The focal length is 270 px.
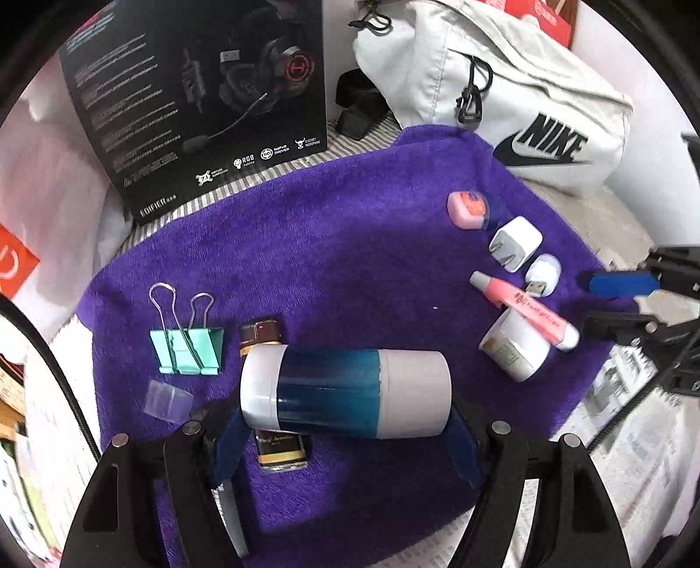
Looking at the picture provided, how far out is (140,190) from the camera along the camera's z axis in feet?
0.563

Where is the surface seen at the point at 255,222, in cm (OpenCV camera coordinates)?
(-6.0, -5.4, 16.7)

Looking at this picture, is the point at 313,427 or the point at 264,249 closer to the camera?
the point at 313,427

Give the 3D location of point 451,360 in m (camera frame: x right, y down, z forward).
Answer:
(0.057, 0.031, 0.135)

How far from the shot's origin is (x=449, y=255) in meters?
0.170

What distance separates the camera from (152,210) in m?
0.194

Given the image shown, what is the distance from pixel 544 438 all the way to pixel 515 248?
122 mm

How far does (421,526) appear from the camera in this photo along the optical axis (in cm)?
9.3

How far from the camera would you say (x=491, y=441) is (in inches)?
2.65

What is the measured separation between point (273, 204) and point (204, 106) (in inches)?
4.41

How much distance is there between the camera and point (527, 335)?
0.113 meters

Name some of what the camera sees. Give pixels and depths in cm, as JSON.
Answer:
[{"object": "purple towel", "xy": [333, 245], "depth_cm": 17.4}, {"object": "green binder clip", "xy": [186, 350], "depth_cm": 12.4}]

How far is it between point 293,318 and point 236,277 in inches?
1.99

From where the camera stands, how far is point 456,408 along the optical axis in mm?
84

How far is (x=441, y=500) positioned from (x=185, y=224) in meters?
0.216

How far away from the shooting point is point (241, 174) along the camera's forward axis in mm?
224

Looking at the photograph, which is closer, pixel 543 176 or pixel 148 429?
pixel 148 429

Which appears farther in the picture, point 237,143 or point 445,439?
point 237,143
